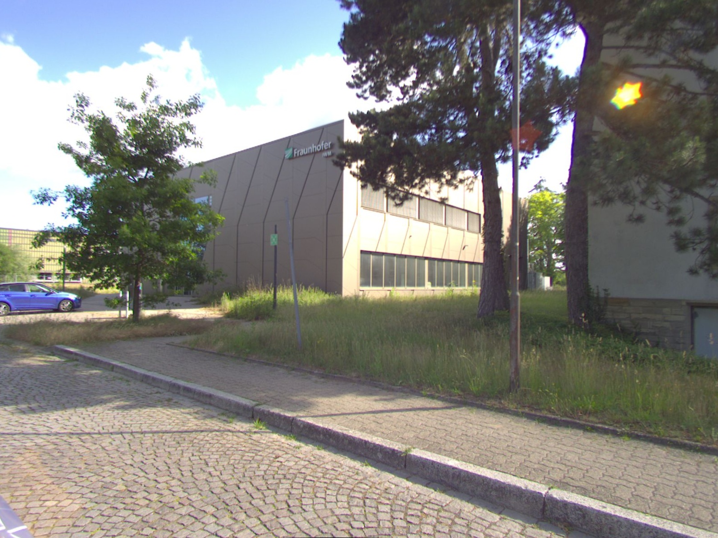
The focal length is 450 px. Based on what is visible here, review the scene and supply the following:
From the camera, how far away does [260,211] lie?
1122 inches

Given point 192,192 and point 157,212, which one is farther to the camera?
point 157,212

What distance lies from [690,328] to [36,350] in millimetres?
18730

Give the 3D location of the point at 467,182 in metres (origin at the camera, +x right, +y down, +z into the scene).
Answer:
(2.35, -1.84, 9.87)

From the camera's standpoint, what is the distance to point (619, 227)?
53.2ft

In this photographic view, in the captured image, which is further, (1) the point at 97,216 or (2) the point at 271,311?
(2) the point at 271,311

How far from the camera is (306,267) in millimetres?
25821

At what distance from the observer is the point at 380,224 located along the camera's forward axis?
2692 cm

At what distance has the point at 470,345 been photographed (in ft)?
28.8

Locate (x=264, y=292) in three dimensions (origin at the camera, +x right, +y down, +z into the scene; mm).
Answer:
(-4933, 1158, 22945)

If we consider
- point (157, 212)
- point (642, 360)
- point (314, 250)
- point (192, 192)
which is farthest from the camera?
point (314, 250)

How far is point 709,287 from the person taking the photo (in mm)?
14696

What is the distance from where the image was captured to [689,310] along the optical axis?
14969 millimetres

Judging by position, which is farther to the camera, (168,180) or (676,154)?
(168,180)

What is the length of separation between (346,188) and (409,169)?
1407 centimetres

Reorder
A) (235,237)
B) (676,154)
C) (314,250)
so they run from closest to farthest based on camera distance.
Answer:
(676,154) → (314,250) → (235,237)

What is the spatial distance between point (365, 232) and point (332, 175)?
11.9ft

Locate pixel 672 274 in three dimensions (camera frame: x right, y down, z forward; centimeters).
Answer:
(1026, 17, 1527)

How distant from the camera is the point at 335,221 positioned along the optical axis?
80.3 feet

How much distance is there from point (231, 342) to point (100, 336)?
144 inches

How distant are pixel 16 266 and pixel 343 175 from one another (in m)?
65.5

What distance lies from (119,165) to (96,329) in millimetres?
4594

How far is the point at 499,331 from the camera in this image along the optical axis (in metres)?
10.9
